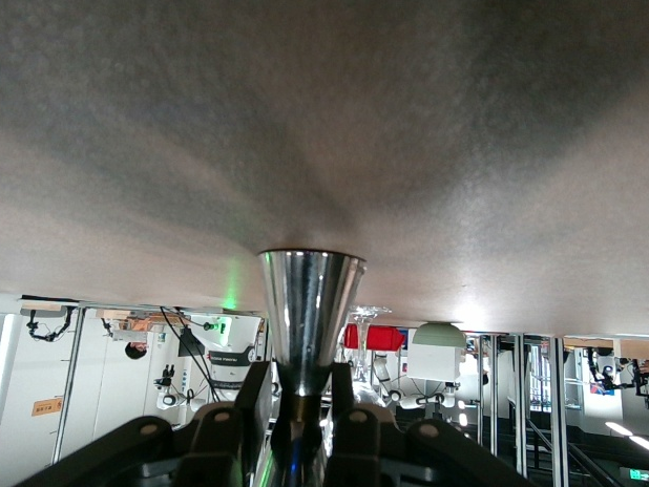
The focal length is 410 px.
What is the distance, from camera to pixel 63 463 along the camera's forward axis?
3.76 inches

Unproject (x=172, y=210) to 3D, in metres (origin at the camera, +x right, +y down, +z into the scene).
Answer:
(-0.037, -0.008, 0.100)

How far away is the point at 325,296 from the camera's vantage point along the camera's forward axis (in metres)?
0.140

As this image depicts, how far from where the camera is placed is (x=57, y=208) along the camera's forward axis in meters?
0.104

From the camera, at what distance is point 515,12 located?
0.116 feet

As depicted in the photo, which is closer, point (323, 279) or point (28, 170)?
point (28, 170)

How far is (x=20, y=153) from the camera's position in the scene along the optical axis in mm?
70

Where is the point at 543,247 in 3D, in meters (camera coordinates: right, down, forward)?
(0.060, 0.001, 0.111)

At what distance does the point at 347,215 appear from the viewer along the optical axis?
9.5cm

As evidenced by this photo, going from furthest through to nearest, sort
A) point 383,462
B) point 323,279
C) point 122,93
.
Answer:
1. point 323,279
2. point 383,462
3. point 122,93

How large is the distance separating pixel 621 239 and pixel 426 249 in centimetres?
4.9

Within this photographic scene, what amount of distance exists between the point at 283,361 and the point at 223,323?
101.6cm

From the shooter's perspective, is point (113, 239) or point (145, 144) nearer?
point (145, 144)

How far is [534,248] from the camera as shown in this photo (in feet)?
0.371

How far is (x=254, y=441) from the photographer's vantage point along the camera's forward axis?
0.436 feet

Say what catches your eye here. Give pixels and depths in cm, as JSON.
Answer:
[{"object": "shiny metal jigger", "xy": [309, 317], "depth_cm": 14.0}]

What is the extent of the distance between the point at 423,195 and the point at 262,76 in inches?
1.69
